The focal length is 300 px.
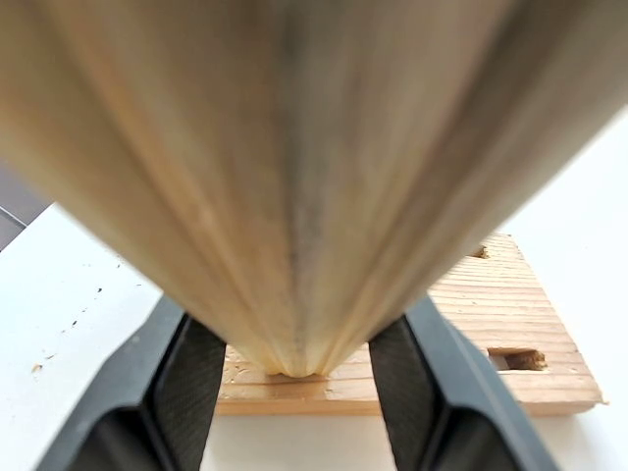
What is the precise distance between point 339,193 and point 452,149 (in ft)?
0.054

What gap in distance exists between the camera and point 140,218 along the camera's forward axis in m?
0.048

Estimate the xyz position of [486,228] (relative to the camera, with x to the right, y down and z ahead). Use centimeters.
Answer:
(3.2, -0.4, 5.3)

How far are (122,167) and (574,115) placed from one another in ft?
0.204

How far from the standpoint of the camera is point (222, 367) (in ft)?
0.269

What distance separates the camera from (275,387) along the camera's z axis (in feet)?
0.362

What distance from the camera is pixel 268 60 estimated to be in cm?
3.3

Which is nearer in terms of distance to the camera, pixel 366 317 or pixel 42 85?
pixel 42 85

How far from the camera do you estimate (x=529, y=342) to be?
129 mm

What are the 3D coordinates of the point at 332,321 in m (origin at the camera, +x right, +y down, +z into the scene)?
(0.005, 0.015, 0.065)

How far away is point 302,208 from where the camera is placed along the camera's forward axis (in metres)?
0.045

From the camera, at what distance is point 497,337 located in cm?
12.9

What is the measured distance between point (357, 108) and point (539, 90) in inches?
0.90

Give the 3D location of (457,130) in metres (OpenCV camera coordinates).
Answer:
(0.019, -0.016, 0.039)

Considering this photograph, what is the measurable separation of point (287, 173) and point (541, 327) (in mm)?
150

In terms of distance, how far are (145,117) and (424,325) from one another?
0.205 ft

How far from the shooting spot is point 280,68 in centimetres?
3.3

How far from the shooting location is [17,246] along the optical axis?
0.195 meters

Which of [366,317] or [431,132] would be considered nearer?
[431,132]

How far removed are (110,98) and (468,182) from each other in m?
0.049

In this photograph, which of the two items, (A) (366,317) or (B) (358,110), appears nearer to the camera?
(B) (358,110)
